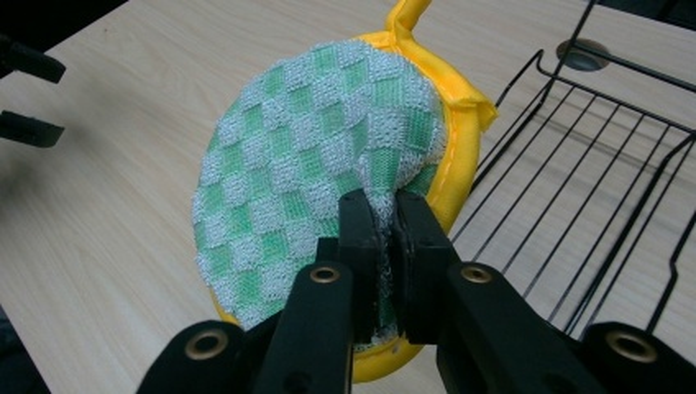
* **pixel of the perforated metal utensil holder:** perforated metal utensil holder not found
